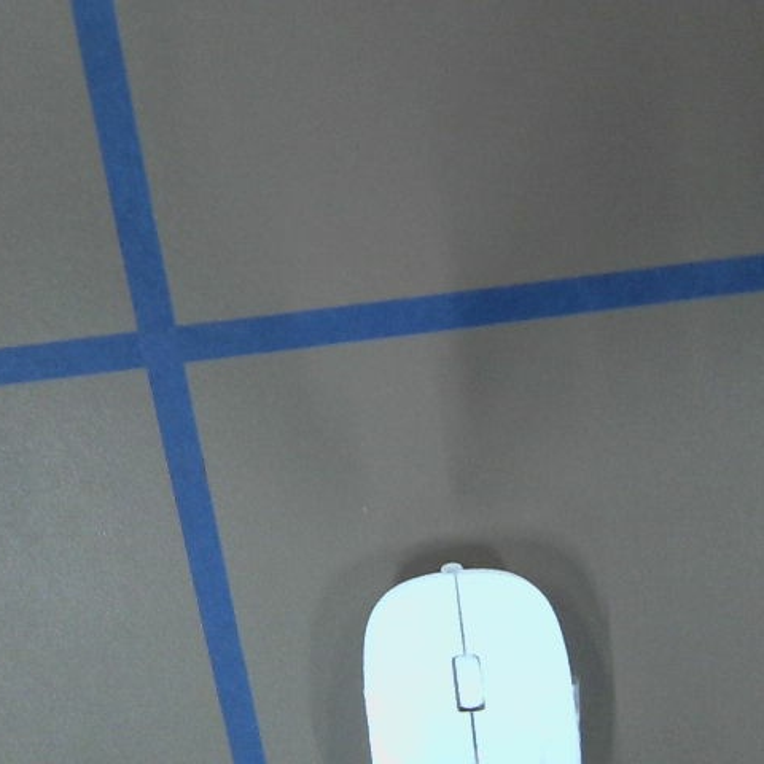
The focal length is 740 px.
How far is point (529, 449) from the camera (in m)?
0.213
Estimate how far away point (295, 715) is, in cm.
23.3
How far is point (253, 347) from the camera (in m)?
0.202
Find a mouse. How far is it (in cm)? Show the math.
Location: (467, 669)
Endpoints: (363, 662), (569, 662)
Span in pixels = 569 - 363 = 206 px
Real span: about 5.6 cm
Depth = focal length * real span / span in pixels = 740 * 5.6 / 206 = 20.1 cm
